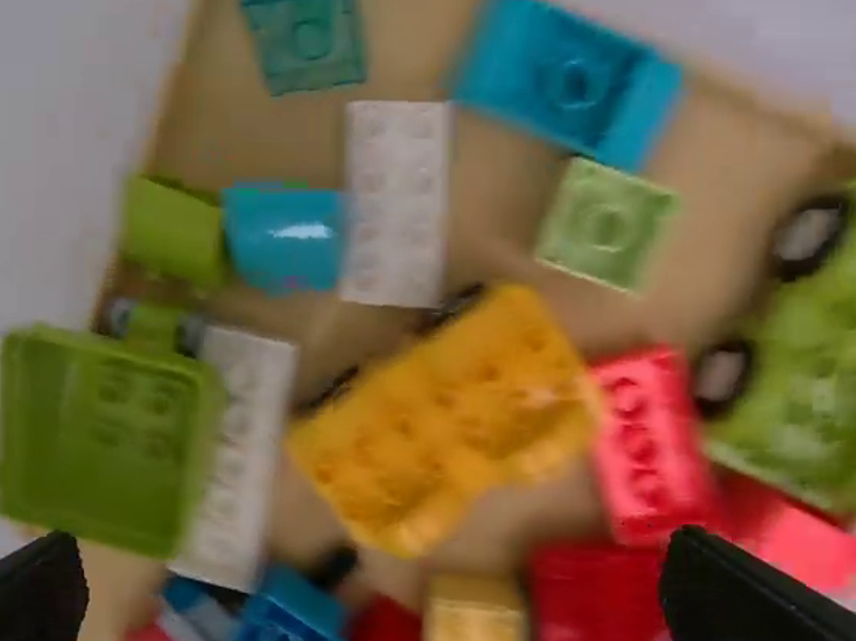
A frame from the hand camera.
Prompt: Where's the green brick located at (x=604, y=224) relative to you, gripper frame, all three ways? In centimetres, please. Roughly is fine. Say it as you would aloud.
Response: seven centimetres right, two centimetres up, eleven centimetres forward

Prompt: Straight-line distance, gripper fingertips to the red block located at (x=657, y=484)? In centimetres, please. Roughly is fine. Say it as you would aloud.
Response: fifteen centimetres

